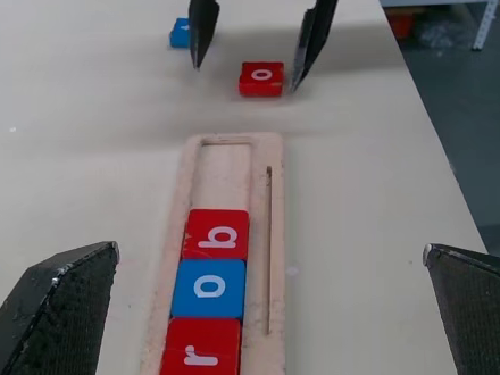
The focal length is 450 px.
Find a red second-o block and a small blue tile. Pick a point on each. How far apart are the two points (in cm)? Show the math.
Red second-o block: at (261, 77), depth ≈ 30.2 cm
Small blue tile: at (209, 285), depth ≈ 20.1 cm
Gap in the image plane ≈ 13.1 cm
Depth gap = 30.2 - 20.1 = 10.1 cm
Straight-line distance = sqrt(gap in the image plane^2 + depth gap^2) = sqrt(13.1^2 + 10.1^2) = 16.5 cm
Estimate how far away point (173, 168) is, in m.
0.258
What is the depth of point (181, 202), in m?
0.238
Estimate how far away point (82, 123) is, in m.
0.289
